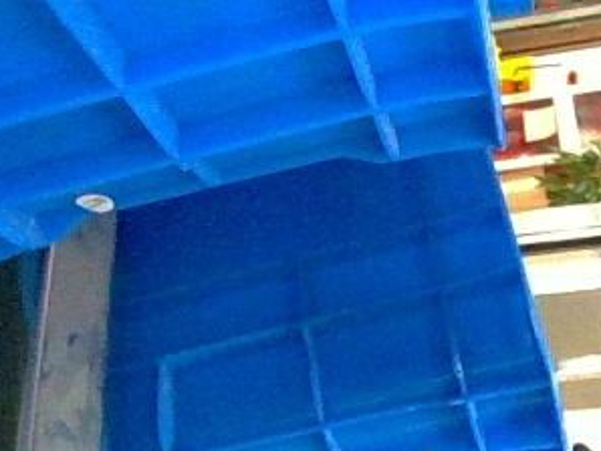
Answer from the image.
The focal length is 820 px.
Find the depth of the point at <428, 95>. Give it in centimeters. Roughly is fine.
19 cm.
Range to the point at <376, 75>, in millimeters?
191 mm.
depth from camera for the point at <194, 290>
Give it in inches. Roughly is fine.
12 in.
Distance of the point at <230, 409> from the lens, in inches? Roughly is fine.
11 in.
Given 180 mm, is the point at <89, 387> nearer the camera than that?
No.
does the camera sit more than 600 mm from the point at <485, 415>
No.
